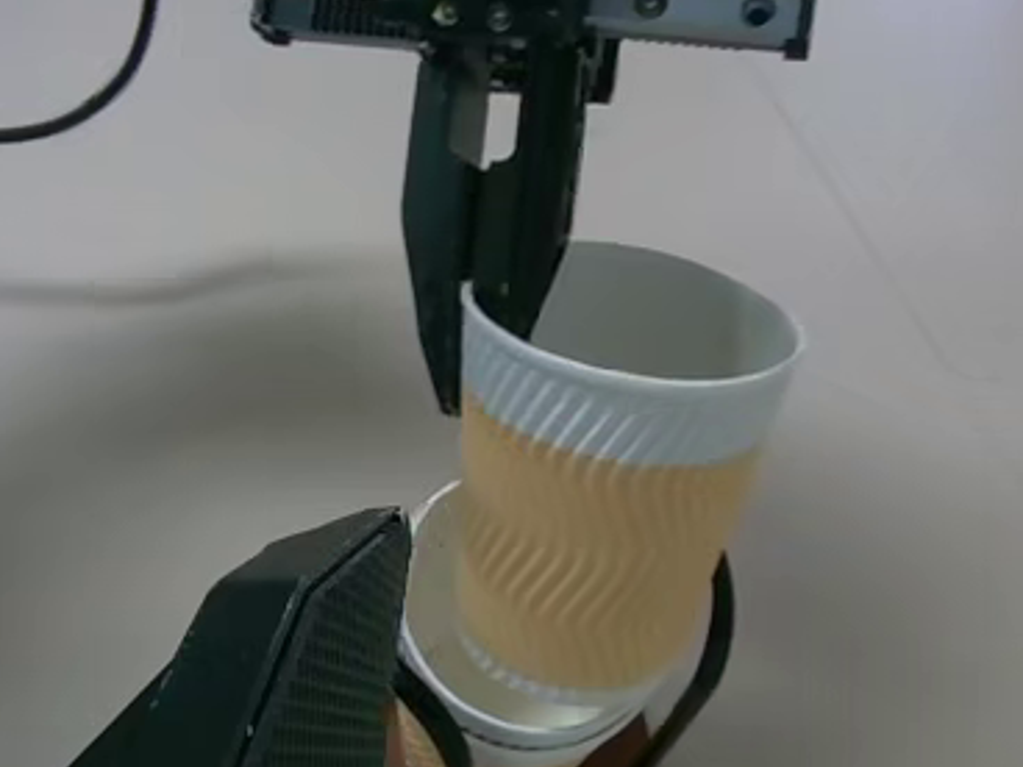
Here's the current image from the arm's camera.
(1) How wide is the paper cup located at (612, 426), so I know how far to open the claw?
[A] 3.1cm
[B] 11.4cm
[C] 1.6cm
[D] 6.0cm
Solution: D
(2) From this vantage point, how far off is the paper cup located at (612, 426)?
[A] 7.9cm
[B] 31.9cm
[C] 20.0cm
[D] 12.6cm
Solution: C
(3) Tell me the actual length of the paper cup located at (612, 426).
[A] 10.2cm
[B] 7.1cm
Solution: A
